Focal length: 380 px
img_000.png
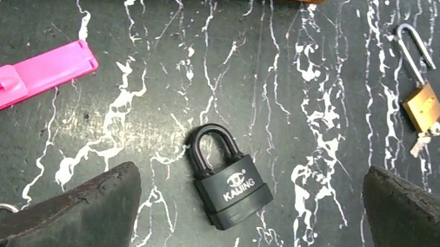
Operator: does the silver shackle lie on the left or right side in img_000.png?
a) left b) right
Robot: b
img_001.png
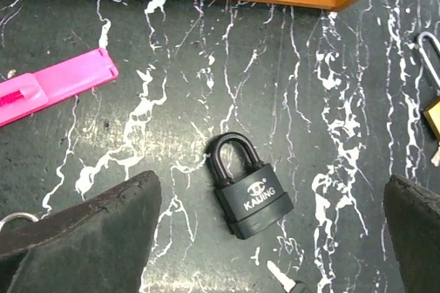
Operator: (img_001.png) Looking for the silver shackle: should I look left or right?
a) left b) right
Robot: b
